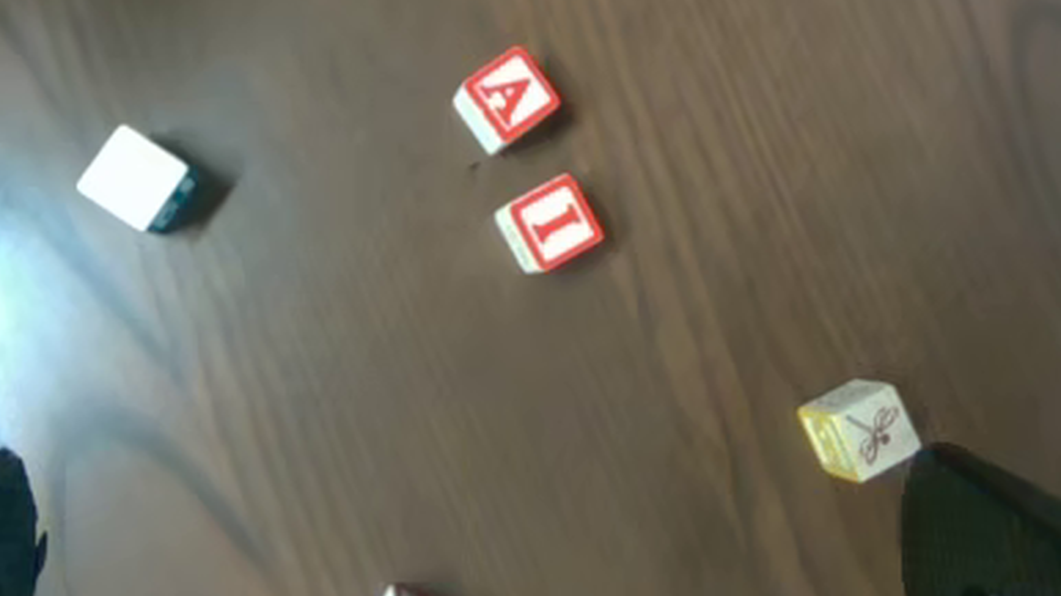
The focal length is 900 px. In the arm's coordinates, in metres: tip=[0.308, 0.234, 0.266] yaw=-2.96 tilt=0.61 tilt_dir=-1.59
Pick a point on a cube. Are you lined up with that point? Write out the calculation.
Cube: at (551, 226)
Spot straight below the gripper: (358, 389)
Error right in the image ≈ 0.073 m
Error up in the image ≈ 0.065 m
Image right, in the arm's axes = (cos(yaw), sin(yaw)) = (cos(-2.96), sin(-2.96)) = (-0.984, -0.181)
Image up, in the arm's axes = (-sin(yaw), cos(yaw)) = (0.181, -0.984)
Move = error right * image right + error up * image up = 0.073 * (-0.984, -0.181) + 0.065 * (0.181, -0.984) = (-0.060, -0.077) m
Target = tip + move = (0.308, 0.234) + (-0.060, -0.077) = (0.248, 0.157) m
Distance to move = sqrt((-0.060)^2 + (-0.077)^2) = 0.098 m
Lined up (within 0.02 m)? 0.098 >= 0.02, so no
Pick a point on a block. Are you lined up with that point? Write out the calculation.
Block: at (856, 418)
Spot straight below the gripper: (358, 389)
Error right in the image ≈ 0.200 m
Error up in the image ≈ -0.009 m
Image right, in the arm's axes = (cos(yaw), sin(yaw)) = (cos(-2.96), sin(-2.96)) = (-0.984, -0.181)
Image up, in the arm's axes = (-sin(yaw), cos(yaw)) = (0.181, -0.984)
Move = error right * image right + error up * image up = 0.200 * (-0.984, -0.181) + (-0.009) * (0.181, -0.984) = (-0.198, -0.027) m
Target = tip + move = (0.308, 0.234) + (-0.198, -0.027) = (0.110, 0.207) m
Distance to move = sqrt((-0.198)^2 + (-0.027)^2) = 0.200 m
Lined up (within 0.02 m)? 0.200 >= 0.02, so no
